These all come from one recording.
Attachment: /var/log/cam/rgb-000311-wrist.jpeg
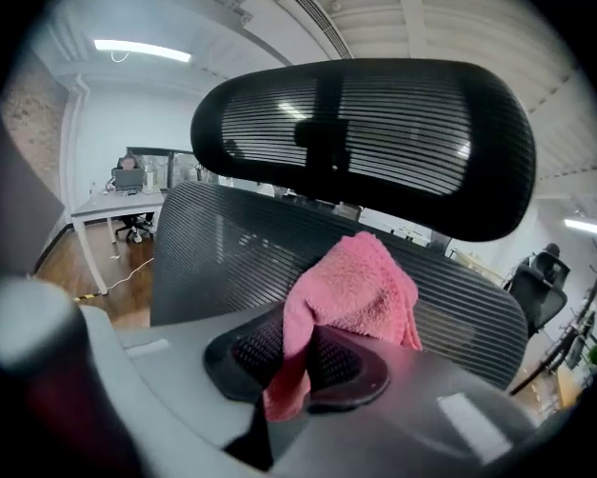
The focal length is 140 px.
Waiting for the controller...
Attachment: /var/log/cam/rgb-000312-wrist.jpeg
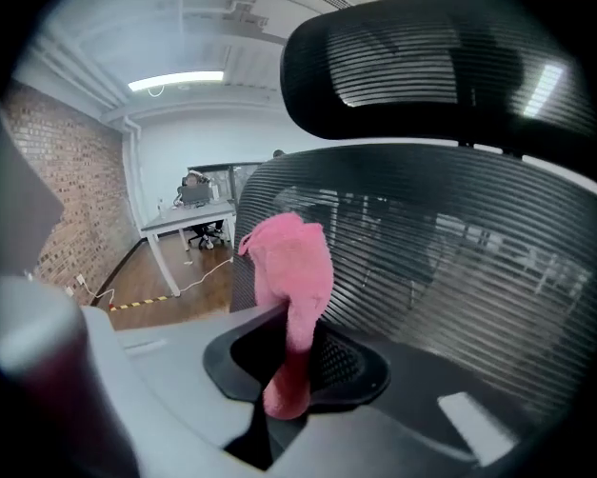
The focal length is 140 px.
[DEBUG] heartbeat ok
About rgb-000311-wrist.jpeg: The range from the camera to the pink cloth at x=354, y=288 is 90 millimeters.
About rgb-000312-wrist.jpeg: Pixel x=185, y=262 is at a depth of 1709 millimeters.
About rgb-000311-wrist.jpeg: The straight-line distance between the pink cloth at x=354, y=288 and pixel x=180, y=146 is 3670 millimeters.
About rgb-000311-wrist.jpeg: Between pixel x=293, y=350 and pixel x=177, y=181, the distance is 3765 millimeters.
